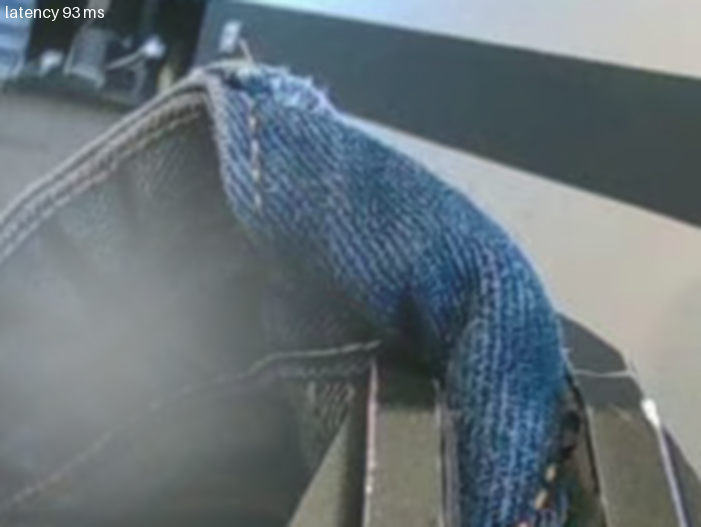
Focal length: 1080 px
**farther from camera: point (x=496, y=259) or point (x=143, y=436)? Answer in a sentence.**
Out of point (x=496, y=259) and point (x=143, y=436), the one further from the camera is point (x=143, y=436).

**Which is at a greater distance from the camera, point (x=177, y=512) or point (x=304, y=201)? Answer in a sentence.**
For point (x=177, y=512) versus point (x=304, y=201), the deeper object is point (x=177, y=512).

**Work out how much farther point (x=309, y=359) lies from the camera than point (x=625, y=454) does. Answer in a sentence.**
The distance from the camera to point (x=309, y=359) minus the distance to point (x=625, y=454) comes out to 1.1 inches.

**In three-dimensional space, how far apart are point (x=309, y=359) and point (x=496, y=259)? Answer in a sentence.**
The distance from point (x=309, y=359) to point (x=496, y=259) is 1.0 inches.

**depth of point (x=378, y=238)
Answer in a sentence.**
Seen from the camera, point (x=378, y=238) lies at a depth of 3.7 inches.

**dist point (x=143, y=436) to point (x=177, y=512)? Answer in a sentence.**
The vector from point (x=143, y=436) to point (x=177, y=512) has a length of 0.4 inches.

